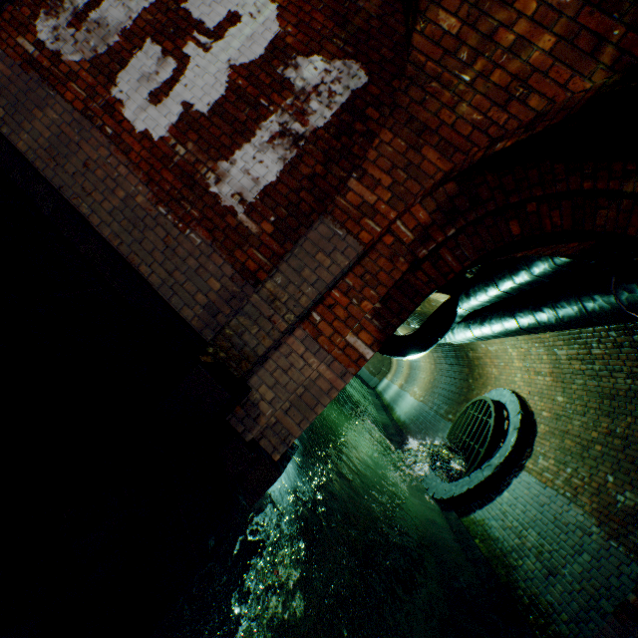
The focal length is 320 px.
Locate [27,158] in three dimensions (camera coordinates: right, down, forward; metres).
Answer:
(-3.10, -1.71, 3.40)

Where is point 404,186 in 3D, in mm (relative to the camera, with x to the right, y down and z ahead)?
(706, -1094, 2643)

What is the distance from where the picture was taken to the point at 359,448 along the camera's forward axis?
8695 mm

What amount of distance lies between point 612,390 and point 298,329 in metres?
5.55

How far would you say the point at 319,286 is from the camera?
8.82 ft

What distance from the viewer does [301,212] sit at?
9.81ft

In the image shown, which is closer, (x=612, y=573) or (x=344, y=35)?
(x=344, y=35)

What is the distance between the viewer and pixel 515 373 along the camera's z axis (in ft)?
26.9

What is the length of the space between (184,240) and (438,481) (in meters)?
8.31

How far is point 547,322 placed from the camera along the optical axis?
14.4 feet

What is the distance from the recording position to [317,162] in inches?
119

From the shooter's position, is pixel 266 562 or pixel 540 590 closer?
pixel 266 562

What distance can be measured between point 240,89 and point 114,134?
1400mm

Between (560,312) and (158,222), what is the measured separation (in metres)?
4.81

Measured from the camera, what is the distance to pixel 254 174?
3088 mm

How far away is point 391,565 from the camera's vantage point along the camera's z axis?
430 centimetres

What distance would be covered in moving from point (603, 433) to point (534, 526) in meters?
1.89

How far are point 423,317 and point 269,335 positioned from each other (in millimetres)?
11061

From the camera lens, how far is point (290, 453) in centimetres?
318

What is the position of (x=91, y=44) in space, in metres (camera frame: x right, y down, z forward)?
(-2.49, -3.00, 3.48)

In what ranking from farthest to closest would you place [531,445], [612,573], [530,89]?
[531,445]
[612,573]
[530,89]

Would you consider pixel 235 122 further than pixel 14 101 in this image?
No

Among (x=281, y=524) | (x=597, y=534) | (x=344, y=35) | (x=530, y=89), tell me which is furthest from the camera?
(x=597, y=534)
